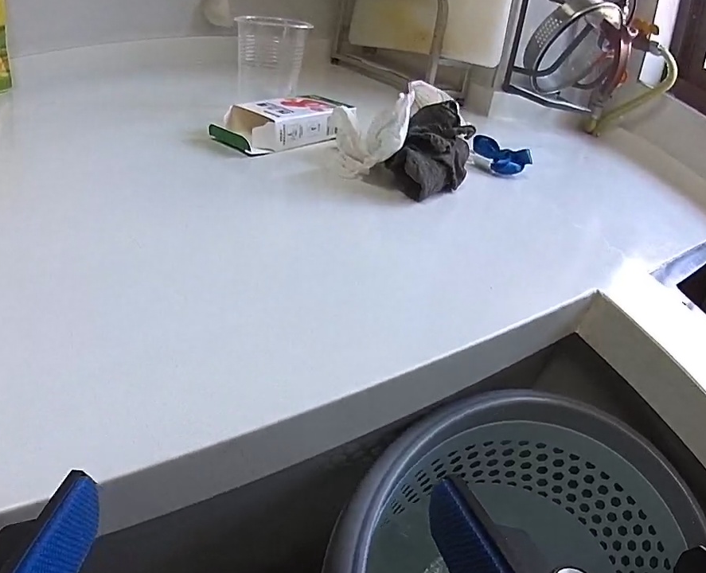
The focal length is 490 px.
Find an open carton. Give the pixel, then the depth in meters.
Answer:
(282,126), 0.355 meters

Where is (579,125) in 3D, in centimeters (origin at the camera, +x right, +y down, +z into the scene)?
(41.7, -29.7, 78.8)

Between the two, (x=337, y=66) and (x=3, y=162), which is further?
(x=337, y=66)

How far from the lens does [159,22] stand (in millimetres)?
560

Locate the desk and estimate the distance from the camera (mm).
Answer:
(107,309), 187 mm

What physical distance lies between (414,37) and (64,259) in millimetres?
559

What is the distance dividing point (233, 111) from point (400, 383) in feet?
0.884

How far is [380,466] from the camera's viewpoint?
0.767 ft

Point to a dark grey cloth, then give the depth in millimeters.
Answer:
[429,158], 329 millimeters

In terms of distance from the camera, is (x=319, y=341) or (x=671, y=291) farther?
(x=671, y=291)

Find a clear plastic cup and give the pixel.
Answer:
(270,51)

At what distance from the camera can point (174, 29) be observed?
0.579 m

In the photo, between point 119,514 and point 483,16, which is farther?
point 483,16

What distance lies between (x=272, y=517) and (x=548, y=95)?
0.712 metres

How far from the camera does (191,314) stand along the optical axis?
0.197 meters

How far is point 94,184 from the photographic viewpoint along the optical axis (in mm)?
277

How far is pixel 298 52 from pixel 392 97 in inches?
9.13

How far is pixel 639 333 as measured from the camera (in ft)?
0.916

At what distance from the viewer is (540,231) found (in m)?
0.350

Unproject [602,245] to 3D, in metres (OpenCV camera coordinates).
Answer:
(0.207, -0.039, 0.365)

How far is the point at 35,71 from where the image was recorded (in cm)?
47.8

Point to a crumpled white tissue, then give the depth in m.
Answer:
(373, 134), 0.323 m
